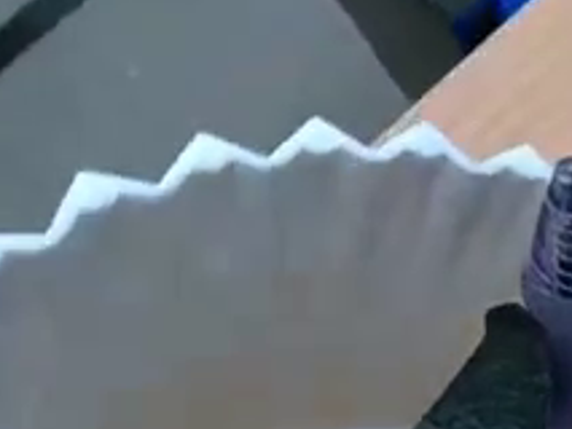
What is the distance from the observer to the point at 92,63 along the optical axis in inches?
55.70

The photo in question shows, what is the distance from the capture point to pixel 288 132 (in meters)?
1.24

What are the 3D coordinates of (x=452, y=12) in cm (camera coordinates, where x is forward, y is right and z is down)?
(55.8, 10.8, -13.3)

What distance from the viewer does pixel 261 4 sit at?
1.32 metres

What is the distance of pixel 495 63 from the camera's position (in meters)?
0.22

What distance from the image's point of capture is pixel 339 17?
1.26m

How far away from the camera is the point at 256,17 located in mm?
1316

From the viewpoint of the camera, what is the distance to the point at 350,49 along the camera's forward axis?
123.7 centimetres

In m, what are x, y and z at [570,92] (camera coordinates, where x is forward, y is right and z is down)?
(0.209, 0.071, -0.031)

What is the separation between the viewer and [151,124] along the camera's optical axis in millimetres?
1338
